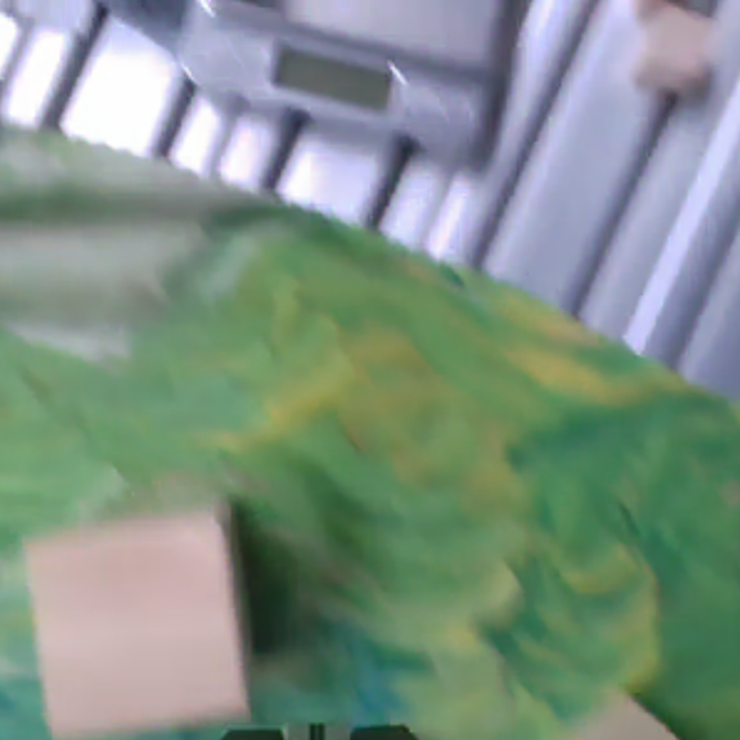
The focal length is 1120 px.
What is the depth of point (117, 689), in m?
0.342
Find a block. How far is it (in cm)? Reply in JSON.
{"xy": [140, 622], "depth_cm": 34.2}
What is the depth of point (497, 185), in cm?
40.4
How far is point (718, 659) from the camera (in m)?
0.405
